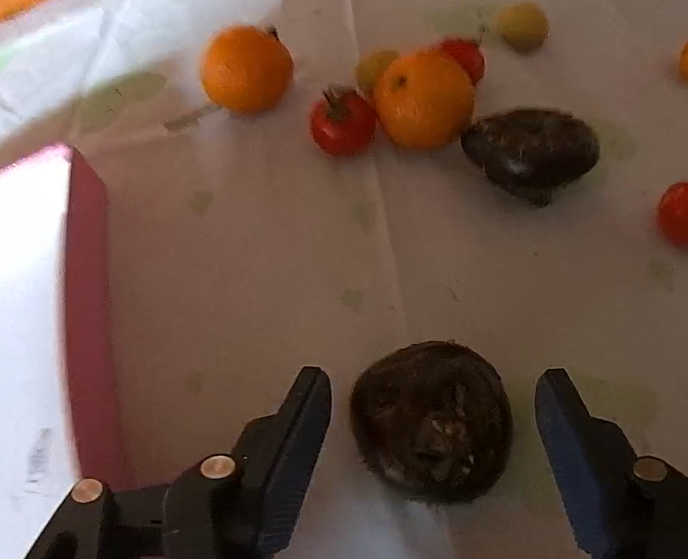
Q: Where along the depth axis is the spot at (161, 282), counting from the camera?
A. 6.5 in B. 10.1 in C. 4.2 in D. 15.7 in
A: A
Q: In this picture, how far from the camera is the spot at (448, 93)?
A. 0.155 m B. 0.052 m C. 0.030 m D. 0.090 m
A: A
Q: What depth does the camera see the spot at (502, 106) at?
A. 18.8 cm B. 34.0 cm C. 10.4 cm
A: A
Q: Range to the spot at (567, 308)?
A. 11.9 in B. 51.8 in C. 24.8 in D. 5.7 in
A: D
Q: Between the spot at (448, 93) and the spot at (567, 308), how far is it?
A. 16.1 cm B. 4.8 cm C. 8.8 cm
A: C
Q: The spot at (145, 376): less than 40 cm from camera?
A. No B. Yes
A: B
